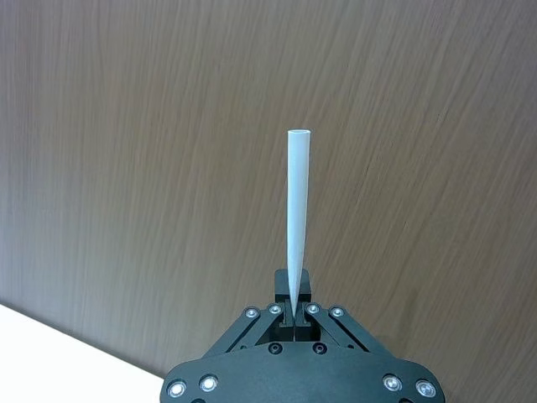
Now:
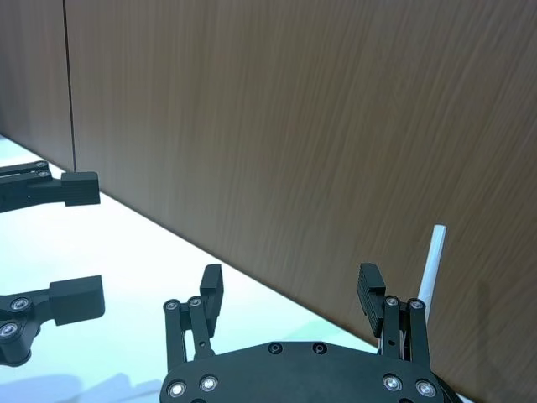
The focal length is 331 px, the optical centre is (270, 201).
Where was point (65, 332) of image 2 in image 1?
out of view
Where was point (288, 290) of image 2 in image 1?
[152, 363]
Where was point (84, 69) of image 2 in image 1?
out of view
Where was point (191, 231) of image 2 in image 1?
[34, 304]
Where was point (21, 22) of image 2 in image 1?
out of view
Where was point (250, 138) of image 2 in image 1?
[93, 199]
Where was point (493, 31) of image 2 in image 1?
[318, 105]
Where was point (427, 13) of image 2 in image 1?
[259, 83]
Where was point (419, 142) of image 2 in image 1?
[265, 206]
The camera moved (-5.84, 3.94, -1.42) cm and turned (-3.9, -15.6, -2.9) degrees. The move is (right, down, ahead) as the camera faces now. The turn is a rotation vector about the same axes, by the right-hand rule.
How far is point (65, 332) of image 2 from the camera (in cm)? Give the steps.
Match in image 1: out of view, so can't triangulate
Depth by eye ≈ 31.8 cm
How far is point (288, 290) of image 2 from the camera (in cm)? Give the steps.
Match in image 1: (152, 363)
Lens distortion: small
Corrected for the turn = (152, 363) rotated by (3.9, 15.6, 2.9) degrees = (242, 324)
Parallax in x = 242 - 288 = -46 px
Pixels from centre = 242 - 270 = -28 px
Depth = (focal length × move right - pixels from centre × move ahead) / parallax = (331 × (-5.84) - (-28) × (-1.42)) / (-46) = (-1933.04 - 39.76) / (-46) = -1972.8 / (-46) = 42.9 cm
